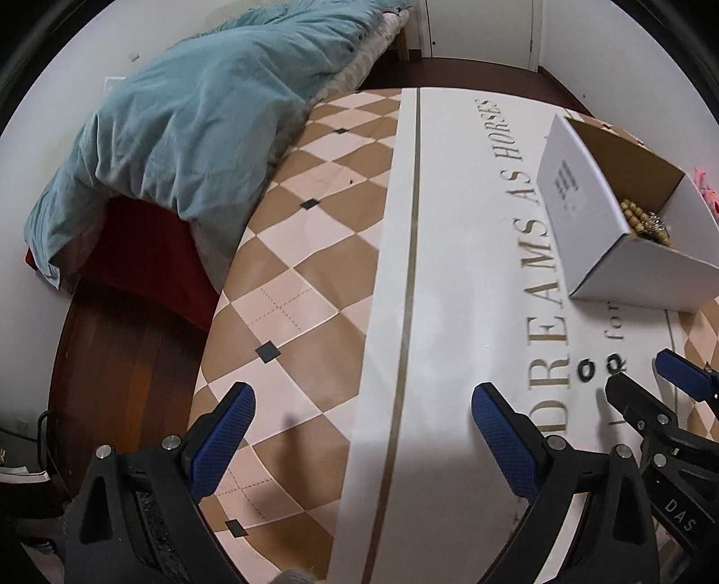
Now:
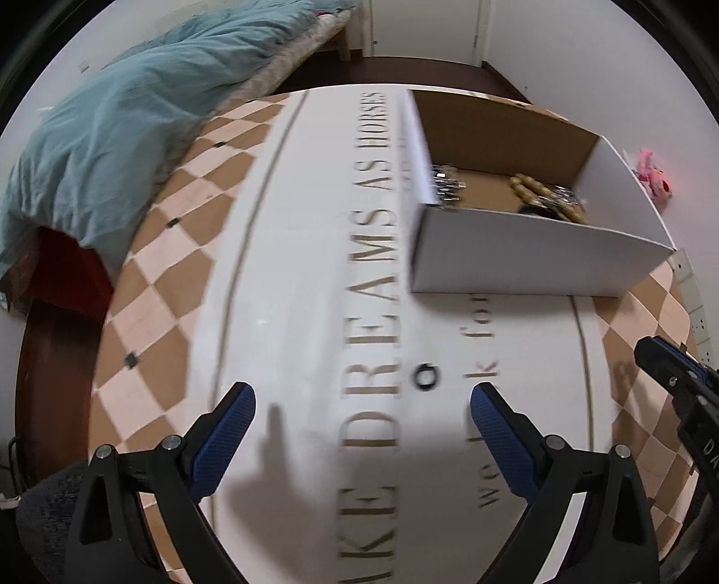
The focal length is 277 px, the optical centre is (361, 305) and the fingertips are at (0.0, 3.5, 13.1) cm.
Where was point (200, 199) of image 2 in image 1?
[340, 183]
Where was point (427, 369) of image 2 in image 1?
[587, 364]
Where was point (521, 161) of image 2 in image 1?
[626, 188]
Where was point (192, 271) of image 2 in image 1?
[348, 258]
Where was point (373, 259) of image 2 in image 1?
[539, 265]
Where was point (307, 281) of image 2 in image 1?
[488, 281]
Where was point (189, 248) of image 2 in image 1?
[342, 232]
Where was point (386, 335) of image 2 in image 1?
[558, 334]
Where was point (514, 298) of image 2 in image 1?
[633, 309]
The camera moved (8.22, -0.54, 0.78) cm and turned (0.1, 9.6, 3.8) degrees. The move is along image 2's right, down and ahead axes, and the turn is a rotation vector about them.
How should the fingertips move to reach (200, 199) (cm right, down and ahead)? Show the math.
In image 1: (340, 183)
Lens distortion: too large to triangulate
Depth by eye: about 20.1 cm
Right of the camera: about -14.2 cm
Down from the camera: about -9.4 cm
Offset = (right, down, depth) - fingertips = (-14.2, -9.4, 20.1) - (0.0, 3.5, 13.1) = (-14.2, -12.9, 7.0) cm
Would closing now pinch that exact spot? no
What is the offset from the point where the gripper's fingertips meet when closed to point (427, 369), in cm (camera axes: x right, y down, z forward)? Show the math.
In image 1: (587, 364)
Lens distortion: too large to triangulate
Depth by eye: about 13.7 cm
Right of the camera: about 3.4 cm
Down from the camera: about 3.3 cm
Offset = (right, down, depth) - fingertips = (3.4, 3.3, 13.7) - (0.0, 3.5, 13.1) = (3.4, -0.2, 0.6) cm
Would closing now pinch that exact spot? maybe
